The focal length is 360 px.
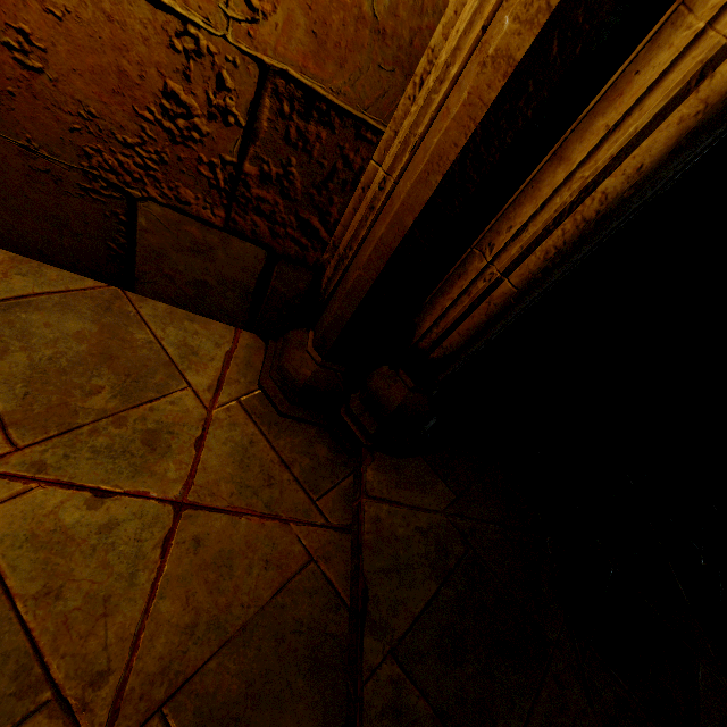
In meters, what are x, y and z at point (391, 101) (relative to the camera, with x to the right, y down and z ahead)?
(0.09, -0.84, 1.17)

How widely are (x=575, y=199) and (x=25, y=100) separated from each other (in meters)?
1.75

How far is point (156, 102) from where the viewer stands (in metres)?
1.18

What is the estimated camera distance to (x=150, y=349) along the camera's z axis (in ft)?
5.42

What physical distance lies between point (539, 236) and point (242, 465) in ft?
4.61

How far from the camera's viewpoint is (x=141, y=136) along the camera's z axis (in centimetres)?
125

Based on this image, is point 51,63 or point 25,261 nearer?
point 51,63

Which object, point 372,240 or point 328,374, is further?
point 328,374

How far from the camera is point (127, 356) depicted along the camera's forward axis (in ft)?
5.20

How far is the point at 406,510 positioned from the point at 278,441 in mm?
668

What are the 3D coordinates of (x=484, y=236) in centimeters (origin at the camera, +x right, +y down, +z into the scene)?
(41, -43, 123)

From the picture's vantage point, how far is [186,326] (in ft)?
5.94

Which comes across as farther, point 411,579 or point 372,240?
point 411,579

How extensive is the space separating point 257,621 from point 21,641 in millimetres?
641

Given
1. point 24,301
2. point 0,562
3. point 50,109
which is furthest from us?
point 24,301

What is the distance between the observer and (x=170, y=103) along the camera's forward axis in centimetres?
118

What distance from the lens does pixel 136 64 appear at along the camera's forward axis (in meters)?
1.10

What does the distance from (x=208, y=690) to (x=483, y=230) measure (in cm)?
169

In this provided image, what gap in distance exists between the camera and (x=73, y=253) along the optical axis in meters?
1.61

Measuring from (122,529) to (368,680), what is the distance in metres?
0.98

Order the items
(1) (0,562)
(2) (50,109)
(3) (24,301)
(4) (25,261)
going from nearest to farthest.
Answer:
(1) (0,562) → (2) (50,109) → (3) (24,301) → (4) (25,261)

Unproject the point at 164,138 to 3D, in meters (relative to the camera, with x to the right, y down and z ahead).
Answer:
(-0.69, -0.78, 1.26)

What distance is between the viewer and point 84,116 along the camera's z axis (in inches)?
47.6
